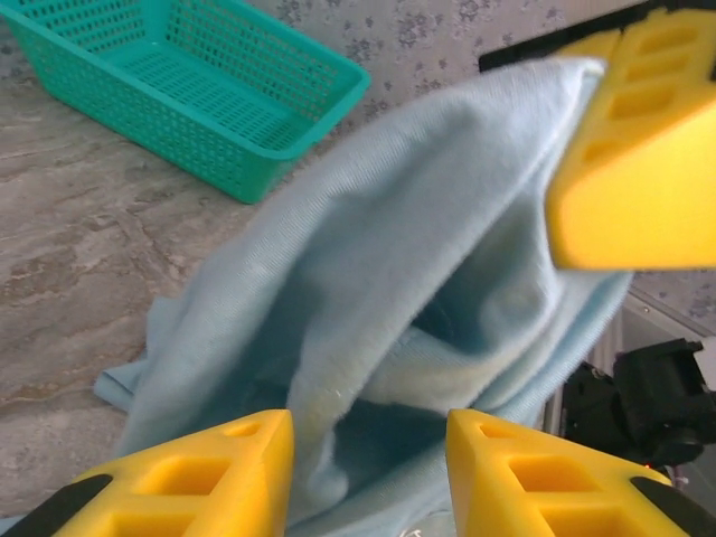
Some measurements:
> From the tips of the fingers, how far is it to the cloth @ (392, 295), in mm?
32 millimetres
